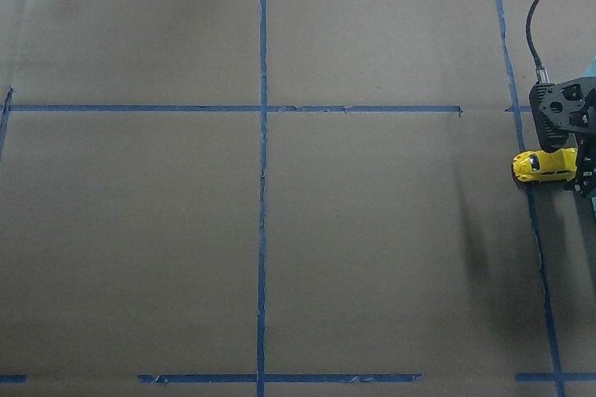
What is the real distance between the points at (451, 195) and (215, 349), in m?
0.407
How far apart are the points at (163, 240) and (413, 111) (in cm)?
43.2
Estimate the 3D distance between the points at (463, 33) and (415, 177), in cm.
27.4
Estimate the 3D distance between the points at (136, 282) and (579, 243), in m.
0.637
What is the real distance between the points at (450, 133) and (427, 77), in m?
0.104
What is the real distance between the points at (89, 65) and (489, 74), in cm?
64.9
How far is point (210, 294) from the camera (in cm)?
79.6
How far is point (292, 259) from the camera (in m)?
0.817
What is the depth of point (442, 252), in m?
0.821
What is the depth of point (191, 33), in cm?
94.6
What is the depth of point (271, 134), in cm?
88.6
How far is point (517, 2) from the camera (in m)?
0.971
